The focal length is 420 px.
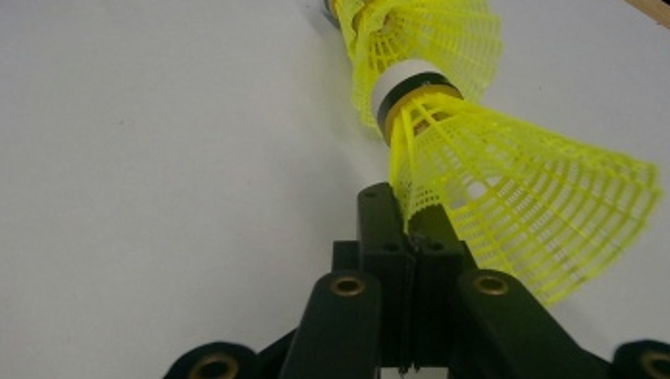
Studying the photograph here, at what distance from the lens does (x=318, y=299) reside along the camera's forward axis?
0.219 ft

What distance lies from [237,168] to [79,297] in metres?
0.067

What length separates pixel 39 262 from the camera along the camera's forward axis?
0.136m

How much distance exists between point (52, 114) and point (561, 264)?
0.192m

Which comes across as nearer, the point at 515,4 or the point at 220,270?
the point at 220,270

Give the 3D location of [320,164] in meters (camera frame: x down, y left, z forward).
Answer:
(-0.010, 0.006, 0.173)

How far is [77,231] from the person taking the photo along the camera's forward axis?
14.4 cm

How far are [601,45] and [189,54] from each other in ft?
0.822

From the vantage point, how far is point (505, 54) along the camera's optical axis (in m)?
0.239

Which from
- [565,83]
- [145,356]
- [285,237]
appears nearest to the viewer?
[145,356]

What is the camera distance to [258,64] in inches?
8.12

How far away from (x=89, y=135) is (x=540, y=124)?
20.4cm

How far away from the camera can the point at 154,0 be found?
8.90 inches

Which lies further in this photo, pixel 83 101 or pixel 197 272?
pixel 83 101

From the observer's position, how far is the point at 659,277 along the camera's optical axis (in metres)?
0.160

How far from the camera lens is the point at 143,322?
0.423ft

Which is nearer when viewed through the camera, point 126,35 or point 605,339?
point 605,339

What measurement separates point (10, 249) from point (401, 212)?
12.6 centimetres

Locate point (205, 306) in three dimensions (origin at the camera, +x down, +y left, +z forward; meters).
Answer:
(0.037, 0.041, 0.134)

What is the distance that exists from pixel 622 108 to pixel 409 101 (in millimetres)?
178

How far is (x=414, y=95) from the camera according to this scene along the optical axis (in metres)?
0.117

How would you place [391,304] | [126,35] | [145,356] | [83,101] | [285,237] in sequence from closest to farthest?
1. [391,304]
2. [145,356]
3. [285,237]
4. [83,101]
5. [126,35]

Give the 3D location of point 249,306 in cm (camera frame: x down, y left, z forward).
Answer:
(3.8, 2.7, 13.5)
